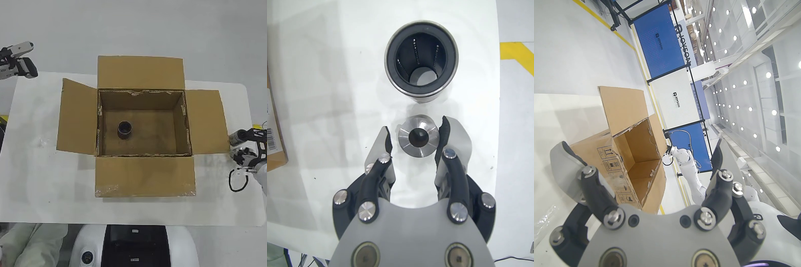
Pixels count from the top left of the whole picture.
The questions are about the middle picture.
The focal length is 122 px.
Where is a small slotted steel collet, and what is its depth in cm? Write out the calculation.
Pixel: (417, 140)
Opposite edges: (398, 136), (439, 136)
Apparent size = 439 − 398 = 41 px
True size ≈ 3.6 cm
Depth = focal length × true size / apparent size = 122 × 3.6 / 41 = 10.7 cm
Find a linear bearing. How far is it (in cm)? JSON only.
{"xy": [421, 61], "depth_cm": 12.6}
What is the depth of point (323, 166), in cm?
18.3
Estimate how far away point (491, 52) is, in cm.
13.3
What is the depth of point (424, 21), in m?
0.08
